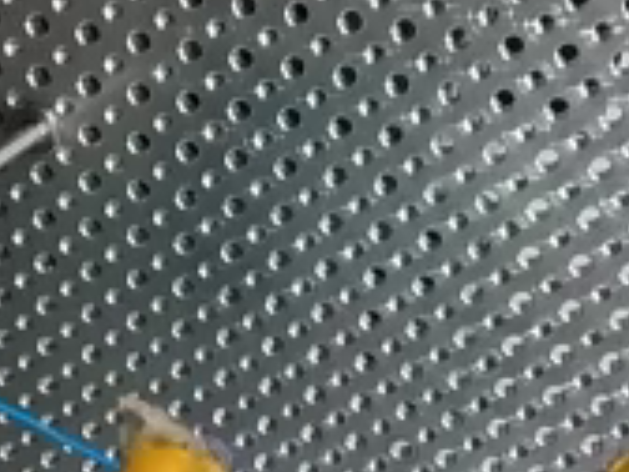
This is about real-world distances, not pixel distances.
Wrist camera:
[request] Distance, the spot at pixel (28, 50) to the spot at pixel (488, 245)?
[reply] 7.6 inches
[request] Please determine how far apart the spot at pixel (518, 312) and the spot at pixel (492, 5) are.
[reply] 4.8 inches
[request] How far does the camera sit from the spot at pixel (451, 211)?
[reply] 17.2 inches
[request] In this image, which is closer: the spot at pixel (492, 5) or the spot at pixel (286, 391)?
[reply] the spot at pixel (492, 5)
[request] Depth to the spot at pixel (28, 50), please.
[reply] 17.8 inches
